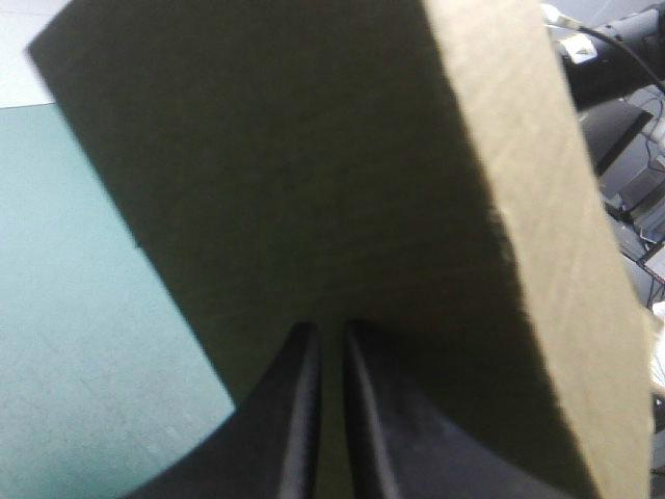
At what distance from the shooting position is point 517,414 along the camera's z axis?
10.6 centimetres

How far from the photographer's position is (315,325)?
0.113 m

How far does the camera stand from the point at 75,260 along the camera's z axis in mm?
487

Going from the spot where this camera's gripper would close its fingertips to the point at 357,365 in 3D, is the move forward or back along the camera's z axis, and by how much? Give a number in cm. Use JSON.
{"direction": "back", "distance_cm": 2.6}

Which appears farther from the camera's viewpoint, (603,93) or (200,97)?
(603,93)

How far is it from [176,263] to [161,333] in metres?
0.367

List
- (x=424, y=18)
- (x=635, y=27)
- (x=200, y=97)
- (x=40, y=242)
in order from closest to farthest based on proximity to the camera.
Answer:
1. (x=424, y=18)
2. (x=200, y=97)
3. (x=635, y=27)
4. (x=40, y=242)

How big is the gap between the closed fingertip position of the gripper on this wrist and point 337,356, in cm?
0.1

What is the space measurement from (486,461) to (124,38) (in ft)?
0.354

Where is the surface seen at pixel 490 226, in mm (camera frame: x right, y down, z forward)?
(30, 0, 94)

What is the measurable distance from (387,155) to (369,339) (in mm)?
37

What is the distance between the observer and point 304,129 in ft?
0.341

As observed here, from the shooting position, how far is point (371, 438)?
0.238 feet

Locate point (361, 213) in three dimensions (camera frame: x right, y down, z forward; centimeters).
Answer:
(0.7, -0.2, 10.5)

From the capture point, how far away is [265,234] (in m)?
0.119

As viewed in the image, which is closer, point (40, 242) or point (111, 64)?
point (111, 64)

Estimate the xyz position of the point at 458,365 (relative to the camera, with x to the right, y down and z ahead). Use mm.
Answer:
(27, 30, 108)

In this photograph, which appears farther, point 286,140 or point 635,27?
point 635,27

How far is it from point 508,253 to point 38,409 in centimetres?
39.4

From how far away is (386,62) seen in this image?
9.2 cm

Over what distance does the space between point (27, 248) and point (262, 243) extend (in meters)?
0.437

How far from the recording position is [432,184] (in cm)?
9.6

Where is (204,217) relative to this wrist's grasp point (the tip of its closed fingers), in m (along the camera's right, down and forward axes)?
(-0.032, -0.033, 0.006)

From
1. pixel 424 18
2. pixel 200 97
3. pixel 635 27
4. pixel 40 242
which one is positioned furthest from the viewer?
pixel 40 242

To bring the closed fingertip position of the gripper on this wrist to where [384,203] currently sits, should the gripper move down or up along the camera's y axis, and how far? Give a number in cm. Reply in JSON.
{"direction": "up", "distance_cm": 3.6}

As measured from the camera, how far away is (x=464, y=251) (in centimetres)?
9.8

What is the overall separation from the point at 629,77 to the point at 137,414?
0.437 meters
